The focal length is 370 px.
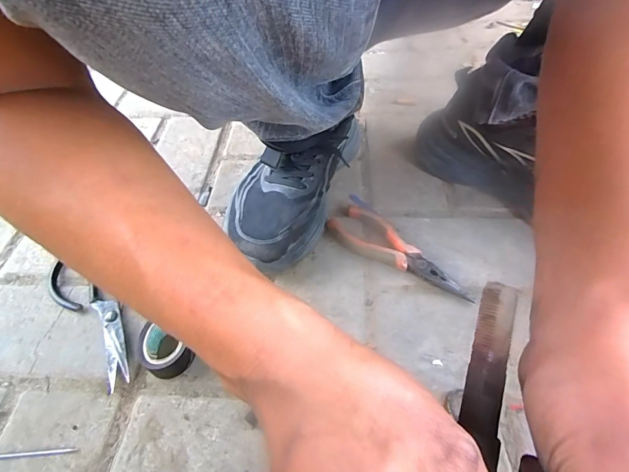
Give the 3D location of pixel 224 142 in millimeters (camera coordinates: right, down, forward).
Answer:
(-130, -136, 521)

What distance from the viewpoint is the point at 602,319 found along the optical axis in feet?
0.492

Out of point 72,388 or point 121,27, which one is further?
point 72,388

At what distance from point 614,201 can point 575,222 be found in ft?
0.054

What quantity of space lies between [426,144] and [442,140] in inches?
0.74

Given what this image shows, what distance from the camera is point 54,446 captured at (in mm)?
294

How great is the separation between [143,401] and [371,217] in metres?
0.277

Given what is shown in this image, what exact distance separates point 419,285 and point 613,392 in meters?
0.230

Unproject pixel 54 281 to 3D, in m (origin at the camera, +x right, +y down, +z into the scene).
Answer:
(-0.270, 0.046, 0.380)

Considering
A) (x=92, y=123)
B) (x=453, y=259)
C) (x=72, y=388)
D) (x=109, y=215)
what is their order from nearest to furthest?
(x=109, y=215) < (x=92, y=123) < (x=72, y=388) < (x=453, y=259)

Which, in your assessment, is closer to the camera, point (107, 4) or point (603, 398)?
point (107, 4)

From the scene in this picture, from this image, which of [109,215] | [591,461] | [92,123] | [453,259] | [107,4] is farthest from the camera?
[453,259]

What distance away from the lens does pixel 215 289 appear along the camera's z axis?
155 millimetres

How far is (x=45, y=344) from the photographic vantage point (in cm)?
34.4

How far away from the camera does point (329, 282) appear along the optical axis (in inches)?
14.71

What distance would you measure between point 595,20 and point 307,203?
252mm

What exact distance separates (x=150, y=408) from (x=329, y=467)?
0.241 meters

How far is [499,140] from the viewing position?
36.8 centimetres

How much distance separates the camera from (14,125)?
0.564 ft

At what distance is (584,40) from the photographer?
0.188 m

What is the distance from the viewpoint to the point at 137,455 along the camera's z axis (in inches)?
11.24

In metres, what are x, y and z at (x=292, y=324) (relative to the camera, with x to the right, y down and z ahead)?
(-0.009, 0.035, 0.151)
